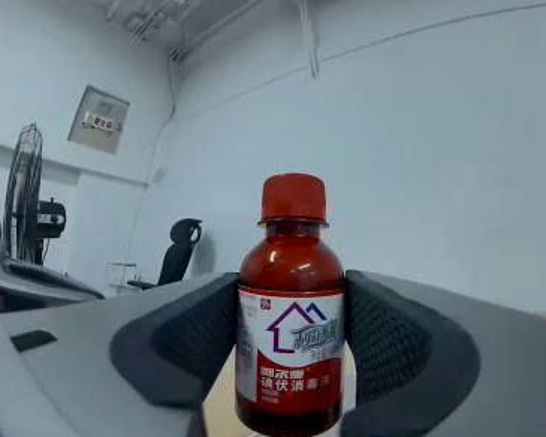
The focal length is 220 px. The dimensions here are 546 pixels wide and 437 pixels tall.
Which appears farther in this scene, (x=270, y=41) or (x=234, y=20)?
(x=234, y=20)

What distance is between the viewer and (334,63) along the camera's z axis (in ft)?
3.52

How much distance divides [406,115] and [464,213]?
49.6 centimetres

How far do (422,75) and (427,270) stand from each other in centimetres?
88.2

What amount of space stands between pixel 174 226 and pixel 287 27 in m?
1.62

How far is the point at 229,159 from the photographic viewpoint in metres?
1.54

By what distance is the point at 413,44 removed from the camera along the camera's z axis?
2.588 ft

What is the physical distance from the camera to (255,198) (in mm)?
1371

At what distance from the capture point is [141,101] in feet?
6.35

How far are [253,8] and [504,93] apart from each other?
6.822 ft

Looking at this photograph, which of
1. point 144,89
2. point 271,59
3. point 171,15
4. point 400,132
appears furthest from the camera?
point 144,89

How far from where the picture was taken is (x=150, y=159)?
2114 millimetres

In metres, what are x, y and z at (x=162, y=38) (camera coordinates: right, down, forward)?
(-1.280, -1.862, 1.849)

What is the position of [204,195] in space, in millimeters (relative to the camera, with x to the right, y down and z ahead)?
(-517, -162, 1682)

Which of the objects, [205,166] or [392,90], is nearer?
[392,90]

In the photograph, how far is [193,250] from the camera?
1713 millimetres

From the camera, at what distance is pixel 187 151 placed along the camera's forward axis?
188.3 cm
